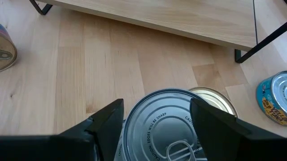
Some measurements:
The silver-topped can at x=168, y=125: how do the jaws need to move on all three axes to get there? A rough figure will do. Reply in plain English. -> Estimate: 1 cm to the right, 3 cm down and 1 cm forward.
